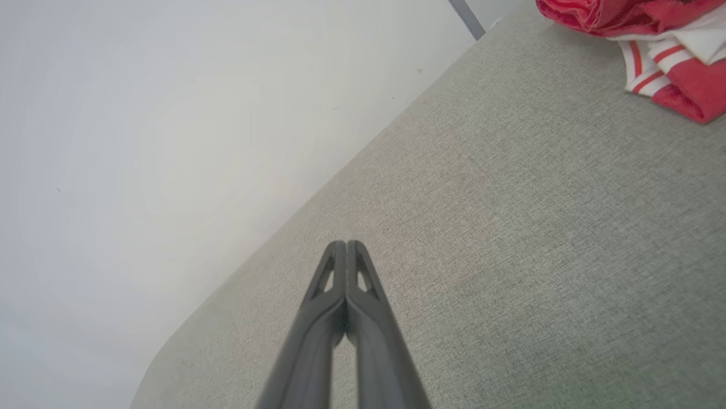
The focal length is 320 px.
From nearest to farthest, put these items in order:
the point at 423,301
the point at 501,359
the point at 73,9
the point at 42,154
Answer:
the point at 501,359
the point at 423,301
the point at 73,9
the point at 42,154

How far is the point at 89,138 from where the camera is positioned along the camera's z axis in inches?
22.28

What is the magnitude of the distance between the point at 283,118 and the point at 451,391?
53.3cm

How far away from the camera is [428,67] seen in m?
0.576

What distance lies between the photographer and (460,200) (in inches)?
9.25

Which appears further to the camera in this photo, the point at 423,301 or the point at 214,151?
the point at 214,151

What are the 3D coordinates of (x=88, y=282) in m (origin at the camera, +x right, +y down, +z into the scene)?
(-0.699, 0.200, 0.779)

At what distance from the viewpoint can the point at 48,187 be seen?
2.004 feet

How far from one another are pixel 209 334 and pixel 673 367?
0.463 meters

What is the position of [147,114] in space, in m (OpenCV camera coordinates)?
(-0.391, -0.162, 0.558)

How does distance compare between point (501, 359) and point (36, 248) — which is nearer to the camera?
point (501, 359)

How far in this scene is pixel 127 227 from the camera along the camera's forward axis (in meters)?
0.695

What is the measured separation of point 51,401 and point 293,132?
1.075m

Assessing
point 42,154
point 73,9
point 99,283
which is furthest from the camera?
point 99,283

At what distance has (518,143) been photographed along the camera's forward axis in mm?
230

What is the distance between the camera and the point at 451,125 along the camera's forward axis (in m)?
0.297

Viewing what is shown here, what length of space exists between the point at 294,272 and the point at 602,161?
0.278m

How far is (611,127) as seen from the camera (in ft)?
0.618

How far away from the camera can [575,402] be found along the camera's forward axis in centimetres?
13.7

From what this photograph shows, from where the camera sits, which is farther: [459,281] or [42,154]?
[42,154]

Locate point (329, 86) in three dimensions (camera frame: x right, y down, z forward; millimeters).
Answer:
(-59, -211, 574)

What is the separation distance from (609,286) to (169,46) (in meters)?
0.624

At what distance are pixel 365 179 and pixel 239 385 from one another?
238mm
